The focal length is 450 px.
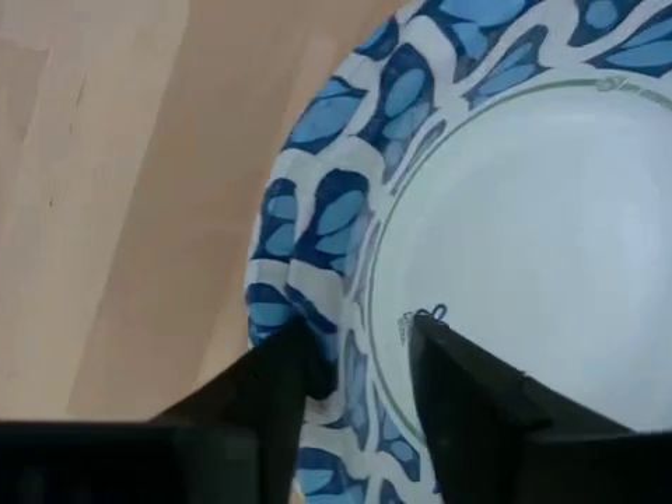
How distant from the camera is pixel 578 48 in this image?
13.9 centimetres

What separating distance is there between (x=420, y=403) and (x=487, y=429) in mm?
29

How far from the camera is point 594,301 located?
0.152 m

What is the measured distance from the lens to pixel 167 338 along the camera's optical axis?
0.588 feet

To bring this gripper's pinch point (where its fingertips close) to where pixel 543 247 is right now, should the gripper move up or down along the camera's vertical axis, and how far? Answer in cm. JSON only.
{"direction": "up", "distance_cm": 2.2}

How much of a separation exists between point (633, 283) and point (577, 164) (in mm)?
44

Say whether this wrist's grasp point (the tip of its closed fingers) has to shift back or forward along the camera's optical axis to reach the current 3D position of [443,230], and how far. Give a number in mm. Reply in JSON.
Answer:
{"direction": "forward", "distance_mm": 42}

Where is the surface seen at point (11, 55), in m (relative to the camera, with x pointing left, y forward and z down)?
(0.125, 0.169, -0.076)

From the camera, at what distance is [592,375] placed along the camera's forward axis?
6.01 inches

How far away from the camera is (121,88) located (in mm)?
173

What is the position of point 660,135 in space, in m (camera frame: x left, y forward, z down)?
(-0.104, 0.148, -0.037)

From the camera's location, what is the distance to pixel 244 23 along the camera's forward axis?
6.93 inches

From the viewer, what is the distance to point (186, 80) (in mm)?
175

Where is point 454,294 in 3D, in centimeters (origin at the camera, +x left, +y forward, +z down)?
(-3.9, 15.2, 1.4)

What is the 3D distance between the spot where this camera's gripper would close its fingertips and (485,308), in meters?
0.061

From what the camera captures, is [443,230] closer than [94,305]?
Yes

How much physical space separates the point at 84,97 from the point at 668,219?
213 millimetres

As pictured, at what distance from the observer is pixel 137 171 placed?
6.90 inches

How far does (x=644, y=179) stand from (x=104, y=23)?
0.202 metres

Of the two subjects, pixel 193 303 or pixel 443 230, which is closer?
pixel 443 230

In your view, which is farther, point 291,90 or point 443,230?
point 291,90

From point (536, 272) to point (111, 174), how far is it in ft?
0.528

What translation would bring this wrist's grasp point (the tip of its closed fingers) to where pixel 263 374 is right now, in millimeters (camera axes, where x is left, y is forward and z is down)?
(18, -38, -1)

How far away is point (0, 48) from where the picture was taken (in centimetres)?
16.8

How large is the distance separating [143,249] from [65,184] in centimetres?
4.0
